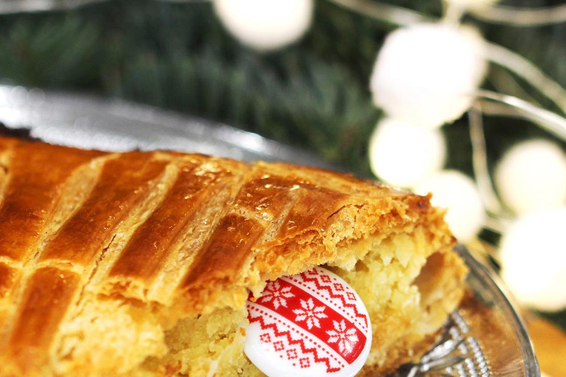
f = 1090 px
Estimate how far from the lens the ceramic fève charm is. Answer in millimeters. approximately 215 mm
